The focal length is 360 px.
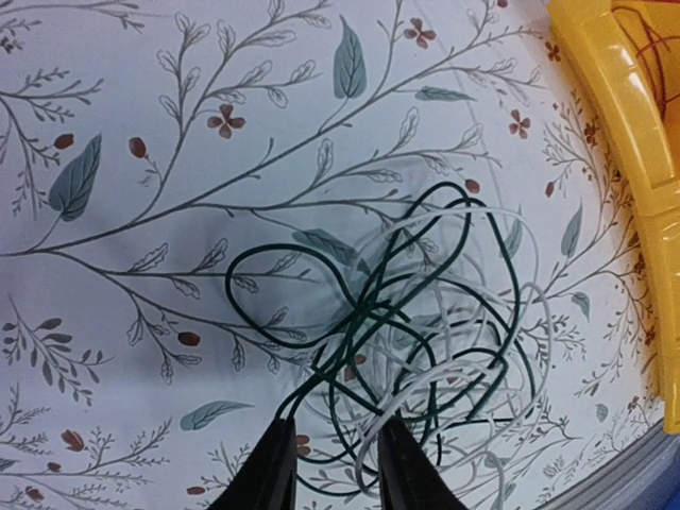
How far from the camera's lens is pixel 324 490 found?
0.486 feet

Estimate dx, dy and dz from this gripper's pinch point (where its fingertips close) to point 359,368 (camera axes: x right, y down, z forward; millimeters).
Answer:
(9, -4, 49)

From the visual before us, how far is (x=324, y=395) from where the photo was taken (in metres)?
0.141

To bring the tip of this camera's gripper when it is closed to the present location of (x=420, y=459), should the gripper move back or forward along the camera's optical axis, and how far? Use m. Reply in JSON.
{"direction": "back", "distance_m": 0.026}

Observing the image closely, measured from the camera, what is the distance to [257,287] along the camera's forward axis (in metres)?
0.128

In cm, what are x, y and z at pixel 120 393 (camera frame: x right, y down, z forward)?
(-8.6, 5.7, 11.9)

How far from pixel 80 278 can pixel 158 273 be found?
0.032 meters

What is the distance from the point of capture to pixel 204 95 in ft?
0.375

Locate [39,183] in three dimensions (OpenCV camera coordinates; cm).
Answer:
(-11.0, -2.5, 10.2)

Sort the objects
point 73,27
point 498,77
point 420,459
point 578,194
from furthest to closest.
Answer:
point 578,194, point 498,77, point 73,27, point 420,459

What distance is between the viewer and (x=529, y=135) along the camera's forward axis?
0.493ft

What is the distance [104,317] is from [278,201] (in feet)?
0.260

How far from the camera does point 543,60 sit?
0.148 metres

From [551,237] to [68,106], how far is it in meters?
0.221

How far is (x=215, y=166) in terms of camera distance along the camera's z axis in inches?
4.68

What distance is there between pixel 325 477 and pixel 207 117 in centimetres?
16.1

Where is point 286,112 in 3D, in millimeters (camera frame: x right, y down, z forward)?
(-18, -49, 122)

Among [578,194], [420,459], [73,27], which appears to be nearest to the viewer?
[420,459]

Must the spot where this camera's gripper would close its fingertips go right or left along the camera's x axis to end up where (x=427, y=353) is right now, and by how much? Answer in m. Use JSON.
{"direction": "right", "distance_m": 0.039}

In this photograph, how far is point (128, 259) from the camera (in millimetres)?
115

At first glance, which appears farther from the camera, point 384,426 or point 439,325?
point 439,325

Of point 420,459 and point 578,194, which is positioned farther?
point 578,194

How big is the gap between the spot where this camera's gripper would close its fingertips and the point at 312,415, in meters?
0.051

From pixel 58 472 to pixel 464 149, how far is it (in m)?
0.239

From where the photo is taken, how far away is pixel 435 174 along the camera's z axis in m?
0.140

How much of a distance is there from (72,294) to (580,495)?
390mm

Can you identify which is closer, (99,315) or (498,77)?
(99,315)
